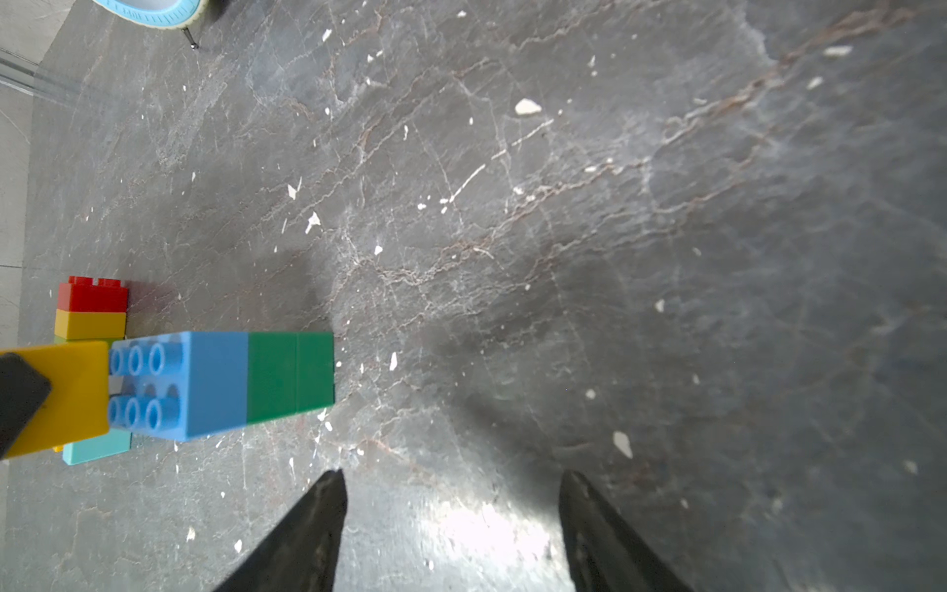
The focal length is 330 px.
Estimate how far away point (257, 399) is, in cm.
12.6
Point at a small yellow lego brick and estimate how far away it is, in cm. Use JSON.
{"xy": [77, 325], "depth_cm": 24.4}
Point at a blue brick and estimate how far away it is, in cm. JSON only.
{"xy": [182, 399], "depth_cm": 10.9}
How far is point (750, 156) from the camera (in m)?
0.085
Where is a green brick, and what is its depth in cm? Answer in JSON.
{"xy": [313, 344], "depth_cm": 14.8}
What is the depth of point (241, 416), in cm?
12.1
